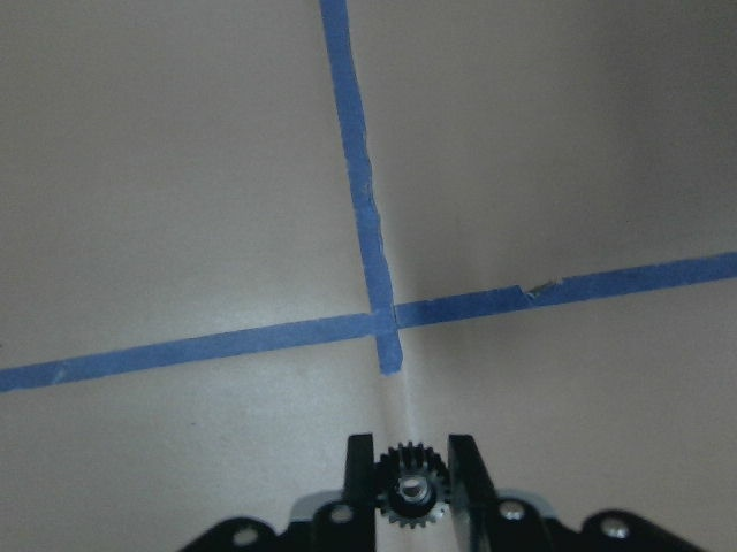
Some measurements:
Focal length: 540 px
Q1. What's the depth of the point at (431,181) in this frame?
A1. 0.209 meters

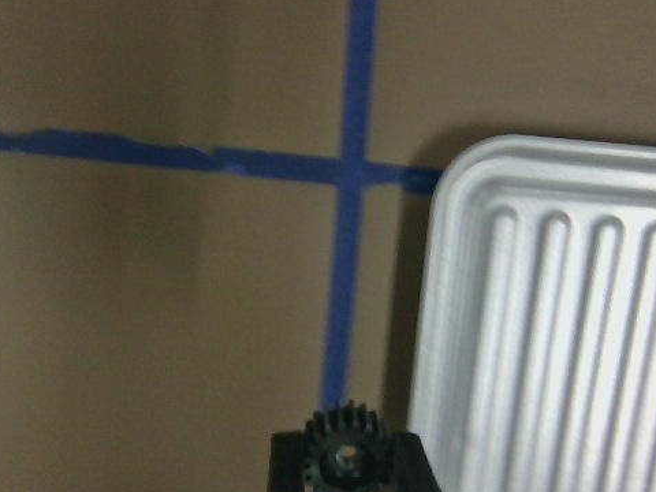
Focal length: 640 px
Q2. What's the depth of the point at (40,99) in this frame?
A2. 0.226 meters

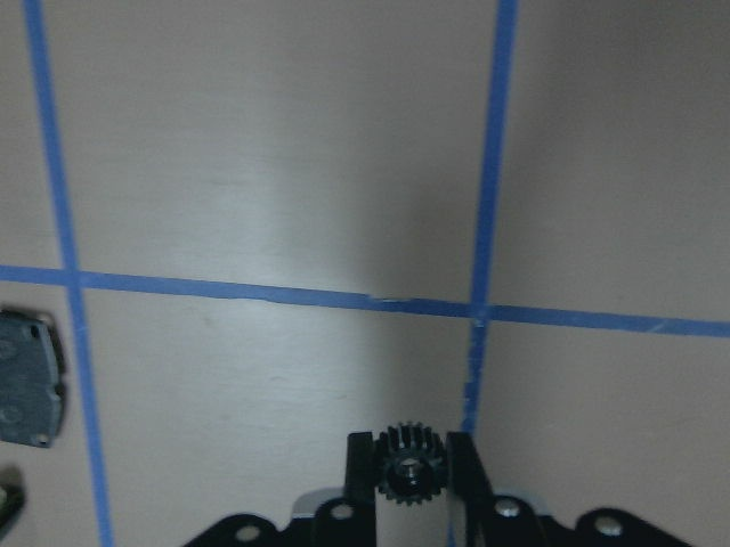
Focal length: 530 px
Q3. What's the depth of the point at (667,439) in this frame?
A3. 0.328 meters

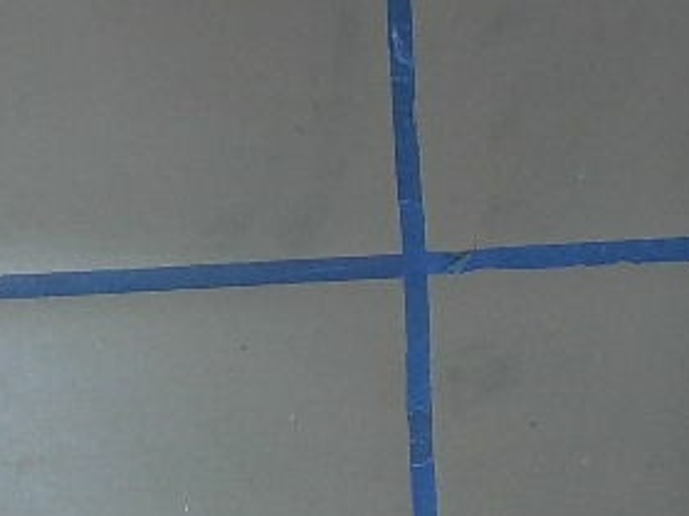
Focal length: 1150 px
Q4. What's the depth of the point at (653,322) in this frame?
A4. 0.483 meters

